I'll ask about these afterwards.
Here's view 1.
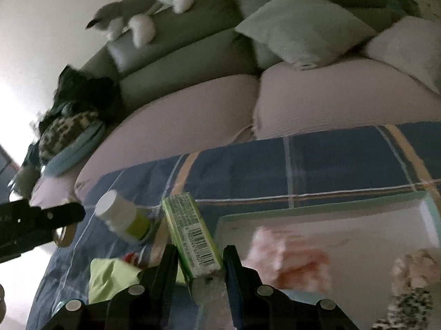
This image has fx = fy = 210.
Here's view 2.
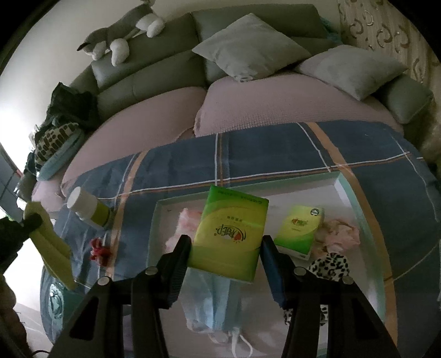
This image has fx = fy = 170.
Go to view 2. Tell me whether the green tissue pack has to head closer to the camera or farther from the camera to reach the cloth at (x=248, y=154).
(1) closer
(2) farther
2
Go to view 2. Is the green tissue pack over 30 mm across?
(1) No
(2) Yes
2
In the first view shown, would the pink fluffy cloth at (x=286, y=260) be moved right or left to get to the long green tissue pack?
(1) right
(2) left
2
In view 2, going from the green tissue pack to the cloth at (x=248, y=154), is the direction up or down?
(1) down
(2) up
2
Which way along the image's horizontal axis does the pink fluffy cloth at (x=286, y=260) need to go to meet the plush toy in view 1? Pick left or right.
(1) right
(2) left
2
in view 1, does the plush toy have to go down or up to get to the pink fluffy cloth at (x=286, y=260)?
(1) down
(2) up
1
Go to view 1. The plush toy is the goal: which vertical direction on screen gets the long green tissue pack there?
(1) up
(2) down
1
